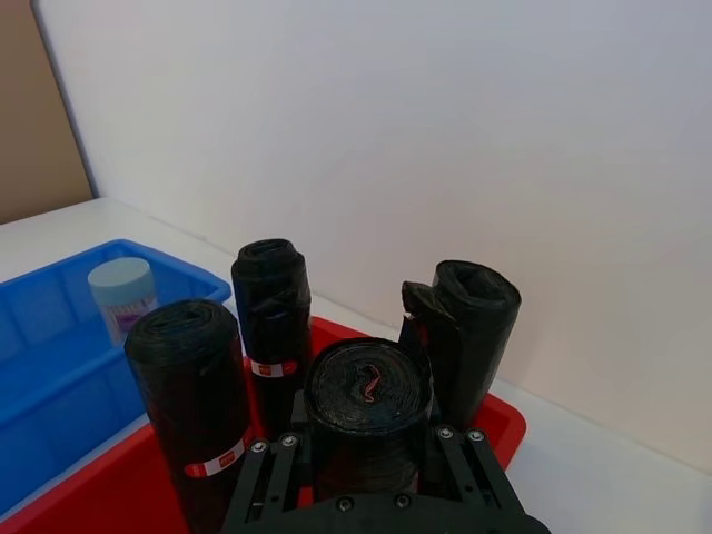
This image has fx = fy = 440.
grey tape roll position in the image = can't see any grey tape roll
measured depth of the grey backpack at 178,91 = not in the image
